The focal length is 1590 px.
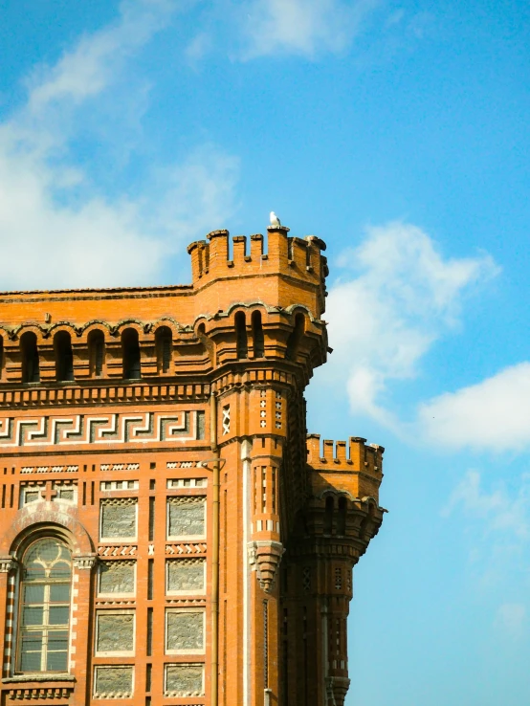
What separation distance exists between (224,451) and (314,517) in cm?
1155

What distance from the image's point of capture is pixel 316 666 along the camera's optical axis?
4122cm

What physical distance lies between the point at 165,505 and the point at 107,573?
172cm

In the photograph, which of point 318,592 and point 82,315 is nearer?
point 82,315

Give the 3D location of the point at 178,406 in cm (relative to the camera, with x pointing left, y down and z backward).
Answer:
(174, 106, -3184)

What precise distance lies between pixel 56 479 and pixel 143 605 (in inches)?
124

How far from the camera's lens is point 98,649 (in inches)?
1184

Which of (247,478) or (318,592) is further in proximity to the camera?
(318,592)

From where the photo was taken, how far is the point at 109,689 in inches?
1173

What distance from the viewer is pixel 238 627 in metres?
29.2

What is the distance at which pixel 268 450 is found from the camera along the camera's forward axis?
30531mm

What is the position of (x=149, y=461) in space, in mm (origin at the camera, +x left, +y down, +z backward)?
(2280, 2148, -31422)

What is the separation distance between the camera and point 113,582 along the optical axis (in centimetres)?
3053

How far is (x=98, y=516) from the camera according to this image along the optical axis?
102 ft

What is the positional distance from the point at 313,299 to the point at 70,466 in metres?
5.89

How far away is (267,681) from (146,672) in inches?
95.4

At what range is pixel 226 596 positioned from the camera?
29781 mm

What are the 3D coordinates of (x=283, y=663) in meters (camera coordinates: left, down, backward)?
(-0.48, 8.02, -41.03)

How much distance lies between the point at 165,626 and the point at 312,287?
24.2 ft

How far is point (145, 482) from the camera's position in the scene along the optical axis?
31.2 metres

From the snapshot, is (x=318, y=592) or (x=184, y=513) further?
(x=318, y=592)
